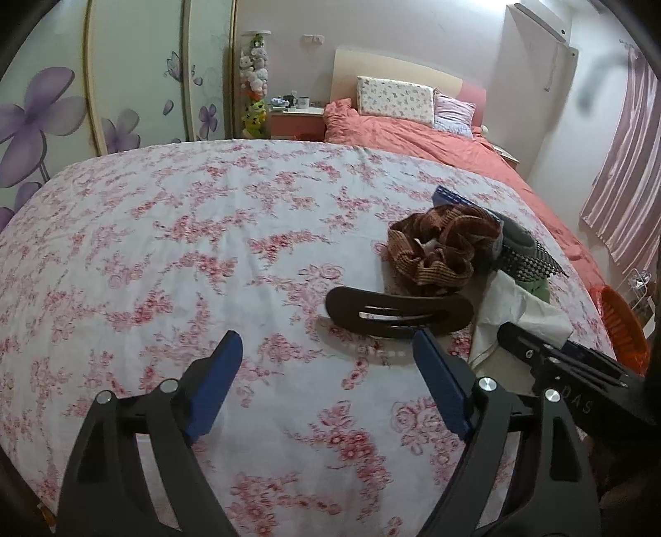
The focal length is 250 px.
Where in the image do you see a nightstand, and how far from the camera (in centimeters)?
[296,119], 169.0 centimeters

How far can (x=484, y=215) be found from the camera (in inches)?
6.27

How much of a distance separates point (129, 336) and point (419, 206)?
321mm

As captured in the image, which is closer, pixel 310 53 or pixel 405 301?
pixel 405 301

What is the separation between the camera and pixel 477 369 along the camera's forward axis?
0.484 feet

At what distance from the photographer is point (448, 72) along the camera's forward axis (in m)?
1.59

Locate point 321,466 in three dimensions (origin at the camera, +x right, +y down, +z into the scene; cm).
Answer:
(-0.4, 10.4, 10.5)

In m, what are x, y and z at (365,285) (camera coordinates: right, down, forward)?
(0.028, 0.012, 0.197)

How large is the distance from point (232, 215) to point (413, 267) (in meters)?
0.18

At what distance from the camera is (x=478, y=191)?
366mm

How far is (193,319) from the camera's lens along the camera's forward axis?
0.16 metres

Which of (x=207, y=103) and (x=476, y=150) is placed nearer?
(x=207, y=103)

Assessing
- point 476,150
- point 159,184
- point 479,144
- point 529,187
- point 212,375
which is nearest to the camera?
point 212,375

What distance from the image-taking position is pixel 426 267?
173 mm

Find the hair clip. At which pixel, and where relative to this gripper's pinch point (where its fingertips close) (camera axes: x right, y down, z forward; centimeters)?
(397, 312), offset (4.3, -0.8, 2.6)

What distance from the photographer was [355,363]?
0.15m

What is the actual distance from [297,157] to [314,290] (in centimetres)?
25.1

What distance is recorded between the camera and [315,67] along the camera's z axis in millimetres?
1621

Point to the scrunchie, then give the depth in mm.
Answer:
[438, 252], 166 mm

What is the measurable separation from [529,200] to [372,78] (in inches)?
57.78
